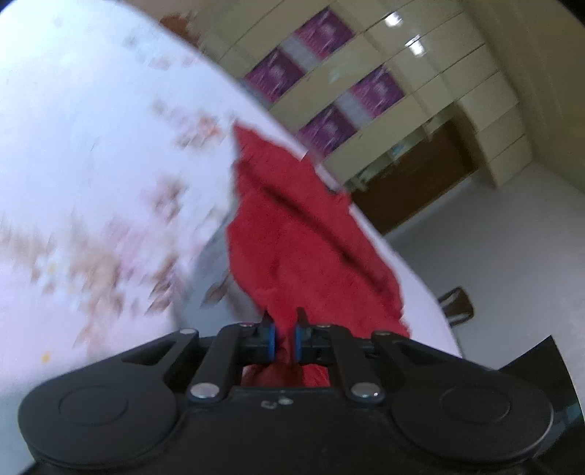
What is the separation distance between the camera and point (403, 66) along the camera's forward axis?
2.028m

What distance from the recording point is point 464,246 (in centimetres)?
259.5

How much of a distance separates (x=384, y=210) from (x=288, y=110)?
70.68 inches

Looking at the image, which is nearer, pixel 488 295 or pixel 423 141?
pixel 488 295

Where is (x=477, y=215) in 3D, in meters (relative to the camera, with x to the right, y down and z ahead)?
(2.191, -0.432, 2.634)

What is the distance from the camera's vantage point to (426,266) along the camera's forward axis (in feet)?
9.442

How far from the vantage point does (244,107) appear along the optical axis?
539 mm

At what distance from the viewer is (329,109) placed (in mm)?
2385

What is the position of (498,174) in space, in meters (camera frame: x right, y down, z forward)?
(2.494, -0.929, 2.471)

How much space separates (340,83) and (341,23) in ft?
2.060

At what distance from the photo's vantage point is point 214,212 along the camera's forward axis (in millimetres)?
253

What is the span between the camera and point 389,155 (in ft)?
9.281

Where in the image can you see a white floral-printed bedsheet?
(91, 164)

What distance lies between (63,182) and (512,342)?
8.492ft

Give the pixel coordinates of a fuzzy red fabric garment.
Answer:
[293, 234]

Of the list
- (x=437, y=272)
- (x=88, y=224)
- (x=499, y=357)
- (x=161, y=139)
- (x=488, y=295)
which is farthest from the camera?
(x=437, y=272)

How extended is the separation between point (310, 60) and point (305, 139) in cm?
80.9

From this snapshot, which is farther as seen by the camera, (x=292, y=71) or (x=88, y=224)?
(x=292, y=71)

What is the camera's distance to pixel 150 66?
306 mm
